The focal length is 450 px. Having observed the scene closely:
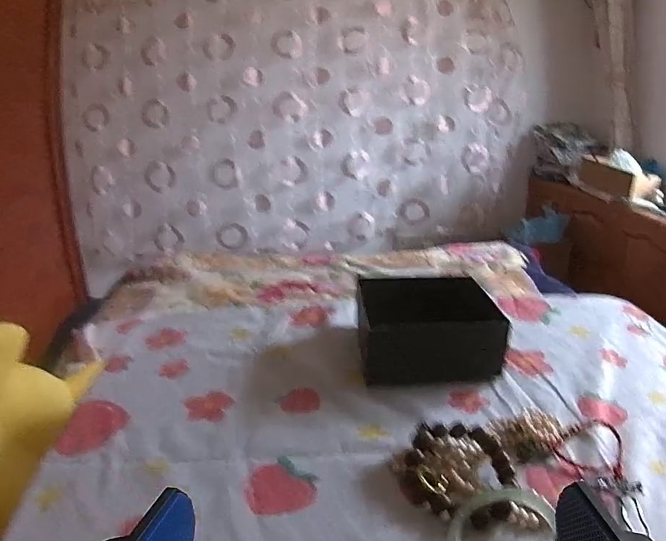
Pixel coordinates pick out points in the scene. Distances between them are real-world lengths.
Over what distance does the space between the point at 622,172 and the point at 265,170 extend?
1633mm

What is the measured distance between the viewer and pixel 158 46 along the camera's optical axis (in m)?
1.87

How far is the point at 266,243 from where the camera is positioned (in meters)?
2.27

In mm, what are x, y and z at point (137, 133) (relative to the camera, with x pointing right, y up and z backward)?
(-957, 711, -1992)

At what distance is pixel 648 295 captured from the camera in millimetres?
1424

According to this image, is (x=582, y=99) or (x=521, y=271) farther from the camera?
(x=582, y=99)

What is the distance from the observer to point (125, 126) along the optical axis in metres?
1.97

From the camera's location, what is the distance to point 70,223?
1.21 m

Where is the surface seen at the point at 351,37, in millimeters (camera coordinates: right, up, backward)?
(64, 1153, -1978)

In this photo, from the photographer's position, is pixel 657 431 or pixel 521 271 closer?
pixel 657 431

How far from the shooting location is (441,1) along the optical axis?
1939mm

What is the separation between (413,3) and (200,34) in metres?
1.02

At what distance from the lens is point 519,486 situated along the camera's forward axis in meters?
0.25

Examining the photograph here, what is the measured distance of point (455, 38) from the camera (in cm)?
200.8

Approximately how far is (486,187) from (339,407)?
2.15 metres

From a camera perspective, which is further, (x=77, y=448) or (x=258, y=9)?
(x=258, y=9)

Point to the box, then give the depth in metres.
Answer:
[429,331], 0.357 metres

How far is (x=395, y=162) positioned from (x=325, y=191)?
0.38m
